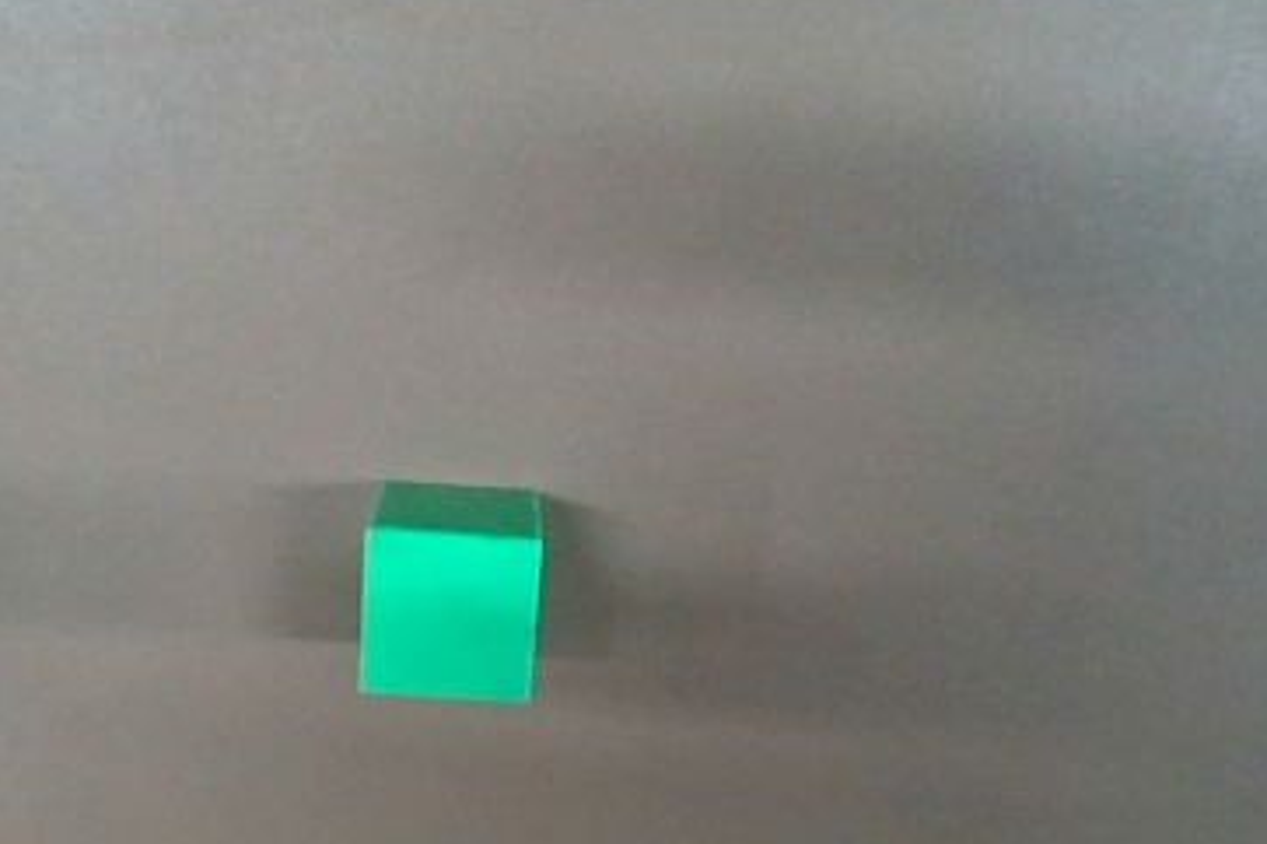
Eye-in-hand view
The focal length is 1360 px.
- More than 5.2 cm wide: is that true of the green cube located at column 453, row 555?
a: Yes
b: No
- b
- Estimate how far from the lens the green cube located at column 453, row 555 is.
a: 17 cm
b: 10 cm
c: 26 cm
- c
